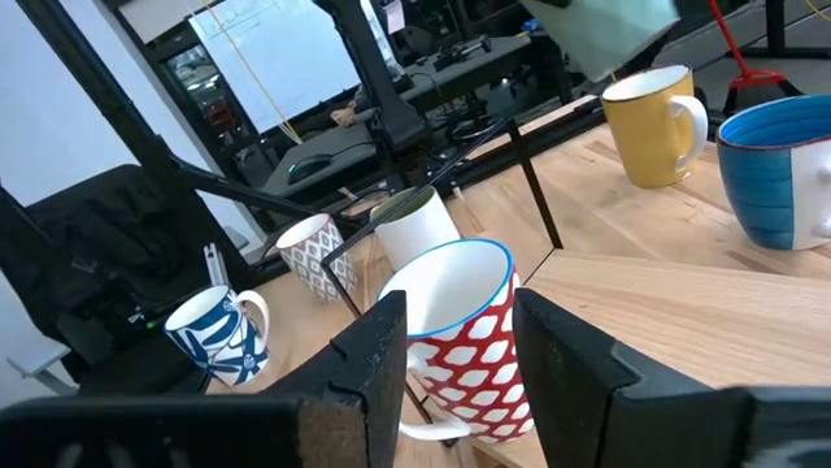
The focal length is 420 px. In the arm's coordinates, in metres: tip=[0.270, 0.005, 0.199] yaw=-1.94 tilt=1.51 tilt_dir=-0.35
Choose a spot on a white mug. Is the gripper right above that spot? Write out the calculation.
White mug: at (420, 228)
Going straight down, the gripper lands: below the image
Offset right in the image ≈ -0.072 m
Offset up in the image ≈ 0.380 m
Image right, in the arm's axes = (cos(yaw), sin(yaw)) = (cos(-1.94), sin(-1.94)) = (-0.361, -0.933)
Image up, in the arm's axes = (-sin(yaw), cos(yaw)) = (0.933, -0.361)
Move = offset right × image right + offset up × image up = -0.072 × (-0.361, -0.933) + 0.380 × (0.933, -0.361) = (0.381, -0.070) m
Goal = tip + move = (0.270, 0.005) + (0.381, -0.070) = (0.651, -0.065) m
Distance to move = √(0.381² + (-0.070)²) = 0.387 m
Lined up (within 0.02 m)? 0.387 ≥ 0.02, so no
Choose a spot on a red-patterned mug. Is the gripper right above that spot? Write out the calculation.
Red-patterned mug: at (460, 278)
Going straight down, the gripper lands: below the image
Offset right in the image ≈ -0.019 m
Offset up in the image ≈ 0.140 m
Image right, in the arm's axes = (cos(yaw), sin(yaw)) = (cos(-1.94), sin(-1.94)) = (-0.361, -0.933)
Image up, in the arm's axes = (-sin(yaw), cos(yaw)) = (0.933, -0.361)
Move = offset right × image right + offset up × image up = -0.019 × (-0.361, -0.933) + 0.140 × (0.933, -0.361) = (0.137, -0.033) m
Goal = tip + move = (0.270, 0.005) + (0.137, -0.033) = (0.407, -0.028) m
Distance to move = √(0.137² + (-0.033)²) = 0.141 m
Lined up (within 0.02 m)? 0.141 ≥ 0.02, so no
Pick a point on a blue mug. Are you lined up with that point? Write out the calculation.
Blue mug: at (786, 215)
Going straight down, the gripper lands: below the image
Offset right in the image ≈ 0.223 m
Offset up in the image ≈ 0.205 m
Image right, in the arm's axes = (cos(yaw), sin(yaw)) = (cos(-1.94), sin(-1.94)) = (-0.361, -0.933)
Image up, in the arm's axes = (-sin(yaw), cos(yaw)) = (0.933, -0.361)
Move = offset right × image right + offset up × image up = 0.223 × (-0.361, -0.933) + 0.205 × (0.933, -0.361) = (0.111, -0.282) m
Goal = tip + move = (0.270, 0.005) + (0.111, -0.282) = (0.381, -0.277) m
Distance to move = √(0.111² + (-0.282)²) = 0.303 m
Lined up (within 0.02 m)? 0.303 ≥ 0.02, so no
